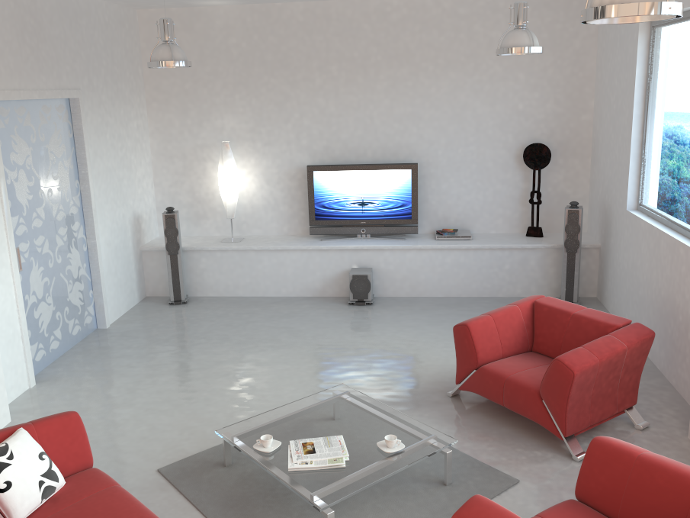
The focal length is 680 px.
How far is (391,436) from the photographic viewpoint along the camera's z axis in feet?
13.9

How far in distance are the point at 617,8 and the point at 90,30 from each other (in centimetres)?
602

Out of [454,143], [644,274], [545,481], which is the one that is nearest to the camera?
[545,481]

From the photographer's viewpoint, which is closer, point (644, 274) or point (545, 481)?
point (545, 481)

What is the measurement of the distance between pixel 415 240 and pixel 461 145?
130cm

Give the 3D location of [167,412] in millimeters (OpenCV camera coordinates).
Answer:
(-1424, 1228, 5421)

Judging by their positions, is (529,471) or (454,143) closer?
(529,471)

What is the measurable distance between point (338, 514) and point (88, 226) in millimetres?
4501

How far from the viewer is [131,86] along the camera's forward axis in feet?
26.6

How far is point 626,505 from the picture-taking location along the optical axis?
10.8 ft

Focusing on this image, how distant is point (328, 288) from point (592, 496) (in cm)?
513

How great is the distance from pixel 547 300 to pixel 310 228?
366 cm

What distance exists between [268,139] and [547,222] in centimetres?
364

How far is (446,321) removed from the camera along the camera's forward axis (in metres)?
7.31

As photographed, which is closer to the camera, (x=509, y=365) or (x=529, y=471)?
(x=529, y=471)

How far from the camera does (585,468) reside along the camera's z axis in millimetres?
3493

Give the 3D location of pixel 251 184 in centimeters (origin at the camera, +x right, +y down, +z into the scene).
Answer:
(-121, -96, 867)

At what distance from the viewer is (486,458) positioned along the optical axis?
15.1 ft

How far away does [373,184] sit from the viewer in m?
8.27

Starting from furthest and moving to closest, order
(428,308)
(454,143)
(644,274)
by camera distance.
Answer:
(454,143)
(428,308)
(644,274)

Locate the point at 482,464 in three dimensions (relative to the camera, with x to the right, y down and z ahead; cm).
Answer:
(91, 137, 453)

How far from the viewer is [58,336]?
661cm

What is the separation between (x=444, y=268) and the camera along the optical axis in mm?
8076
